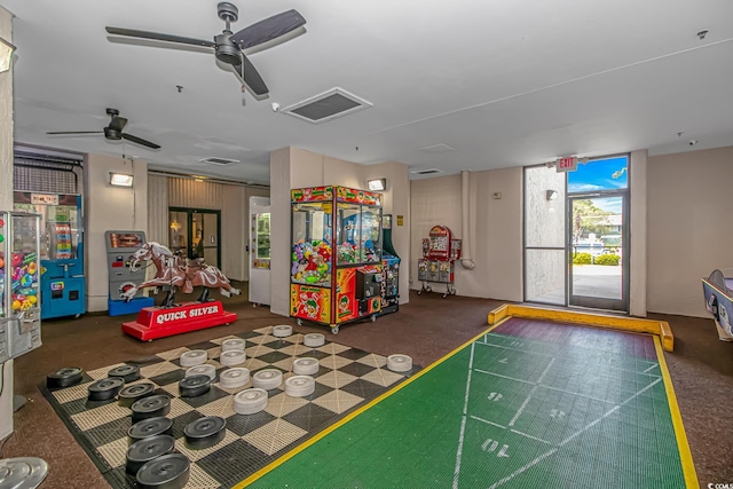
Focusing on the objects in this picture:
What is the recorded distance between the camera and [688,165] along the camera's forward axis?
20.5 ft

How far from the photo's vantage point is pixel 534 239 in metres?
7.66

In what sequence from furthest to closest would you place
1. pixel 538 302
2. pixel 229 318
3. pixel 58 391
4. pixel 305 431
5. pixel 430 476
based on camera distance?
pixel 538 302 → pixel 229 318 → pixel 58 391 → pixel 305 431 → pixel 430 476

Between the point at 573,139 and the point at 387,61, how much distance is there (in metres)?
3.95

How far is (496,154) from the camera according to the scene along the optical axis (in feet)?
21.2

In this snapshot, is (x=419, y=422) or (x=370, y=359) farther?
(x=370, y=359)

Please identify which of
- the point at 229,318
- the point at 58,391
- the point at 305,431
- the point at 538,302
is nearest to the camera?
the point at 305,431

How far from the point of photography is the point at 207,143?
587 cm

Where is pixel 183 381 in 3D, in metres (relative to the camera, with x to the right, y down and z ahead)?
(-1.68, 1.27, 3.18)

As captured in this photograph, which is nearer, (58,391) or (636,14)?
(636,14)

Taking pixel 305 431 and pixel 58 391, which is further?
pixel 58 391

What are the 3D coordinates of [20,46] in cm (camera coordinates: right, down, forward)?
(-289, -165, 288)

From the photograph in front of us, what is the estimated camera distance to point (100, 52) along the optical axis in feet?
9.76

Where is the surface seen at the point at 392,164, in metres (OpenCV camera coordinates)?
(0.53, -1.66, 7.15)

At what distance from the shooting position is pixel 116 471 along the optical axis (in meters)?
2.14

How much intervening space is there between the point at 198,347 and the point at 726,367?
617 cm

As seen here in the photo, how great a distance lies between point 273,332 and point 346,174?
363cm

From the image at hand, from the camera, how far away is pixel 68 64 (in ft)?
10.5

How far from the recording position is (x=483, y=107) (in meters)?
4.16

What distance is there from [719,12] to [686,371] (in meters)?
3.40

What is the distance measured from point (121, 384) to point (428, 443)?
280 cm

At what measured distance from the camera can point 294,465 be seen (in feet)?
7.18

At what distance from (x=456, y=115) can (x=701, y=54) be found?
89.0 inches
